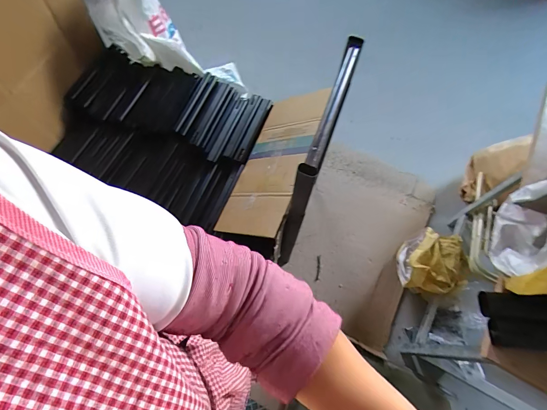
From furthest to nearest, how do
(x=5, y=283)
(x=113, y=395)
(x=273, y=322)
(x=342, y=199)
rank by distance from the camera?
(x=342, y=199) → (x=273, y=322) → (x=113, y=395) → (x=5, y=283)

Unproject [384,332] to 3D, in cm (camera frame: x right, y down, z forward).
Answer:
(45.2, 51.7, 123.7)

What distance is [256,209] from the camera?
0.945 m

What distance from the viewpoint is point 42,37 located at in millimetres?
1092

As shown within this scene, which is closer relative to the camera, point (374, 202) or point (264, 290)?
point (264, 290)

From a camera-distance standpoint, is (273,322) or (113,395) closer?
(113,395)

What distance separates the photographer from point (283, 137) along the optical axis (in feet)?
3.609

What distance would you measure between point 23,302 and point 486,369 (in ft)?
4.660

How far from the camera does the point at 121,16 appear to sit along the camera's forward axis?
3.763 feet

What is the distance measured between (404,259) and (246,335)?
1.177 m

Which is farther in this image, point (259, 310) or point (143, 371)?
point (259, 310)

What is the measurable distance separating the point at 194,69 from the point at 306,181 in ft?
2.995

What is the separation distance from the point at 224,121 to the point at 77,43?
0.596 meters

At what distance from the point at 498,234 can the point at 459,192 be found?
40.50 inches

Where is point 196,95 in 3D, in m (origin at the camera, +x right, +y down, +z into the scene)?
(-0.341, -0.488, 1.360)

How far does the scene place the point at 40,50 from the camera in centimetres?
111.1

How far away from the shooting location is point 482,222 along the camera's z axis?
129.8 centimetres

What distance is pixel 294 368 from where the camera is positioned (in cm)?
26.3

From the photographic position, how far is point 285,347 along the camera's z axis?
263 mm

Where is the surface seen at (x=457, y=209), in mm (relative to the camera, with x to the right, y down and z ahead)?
(878, 22, 1460)

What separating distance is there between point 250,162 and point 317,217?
1.565 feet

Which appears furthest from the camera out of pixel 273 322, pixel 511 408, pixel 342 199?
pixel 342 199

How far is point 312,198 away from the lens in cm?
146.6
